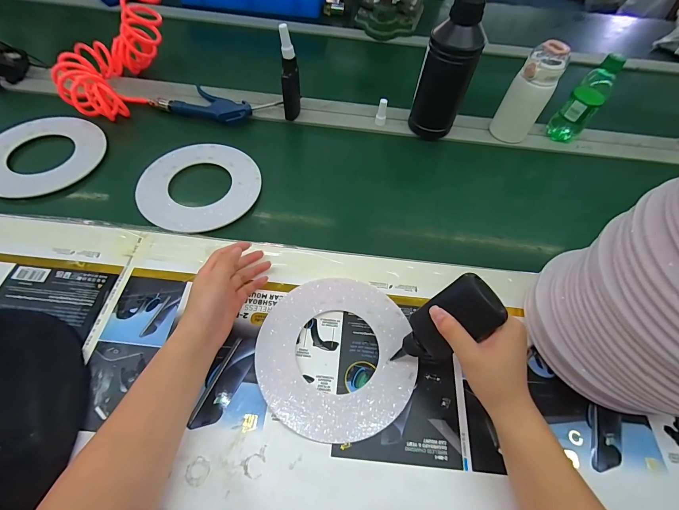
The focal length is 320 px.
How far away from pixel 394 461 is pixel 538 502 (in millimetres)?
130

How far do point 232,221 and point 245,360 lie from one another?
22.4cm

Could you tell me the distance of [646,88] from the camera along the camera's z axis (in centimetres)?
88.5

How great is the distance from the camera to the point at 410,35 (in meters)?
0.885

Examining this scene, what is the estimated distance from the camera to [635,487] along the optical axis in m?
0.341

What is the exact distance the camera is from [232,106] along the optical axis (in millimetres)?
629

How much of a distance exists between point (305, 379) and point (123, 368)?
0.710ft

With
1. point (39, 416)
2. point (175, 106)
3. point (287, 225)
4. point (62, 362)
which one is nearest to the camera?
point (39, 416)

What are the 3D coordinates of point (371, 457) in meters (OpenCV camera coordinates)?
(0.034, 0.216, 0.340)

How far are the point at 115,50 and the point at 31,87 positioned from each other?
0.731 ft

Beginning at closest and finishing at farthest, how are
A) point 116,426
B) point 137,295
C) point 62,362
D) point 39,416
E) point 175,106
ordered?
point 116,426, point 39,416, point 62,362, point 137,295, point 175,106

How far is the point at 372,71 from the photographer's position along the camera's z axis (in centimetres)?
100.7

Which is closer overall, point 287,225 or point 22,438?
point 22,438

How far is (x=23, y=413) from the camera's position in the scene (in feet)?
1.032

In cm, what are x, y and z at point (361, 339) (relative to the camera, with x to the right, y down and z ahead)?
(2.9, 10.9, 41.1)

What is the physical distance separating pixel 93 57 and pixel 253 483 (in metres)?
0.807

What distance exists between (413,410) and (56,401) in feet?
1.273

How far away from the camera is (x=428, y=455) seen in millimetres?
346

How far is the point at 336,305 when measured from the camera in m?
0.428

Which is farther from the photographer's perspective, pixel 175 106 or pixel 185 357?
pixel 175 106

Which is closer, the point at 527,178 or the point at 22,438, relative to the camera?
the point at 22,438

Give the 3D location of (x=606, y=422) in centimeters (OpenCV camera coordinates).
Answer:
(31.0, 19.4, 37.0)

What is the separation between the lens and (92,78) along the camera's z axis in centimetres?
57.7
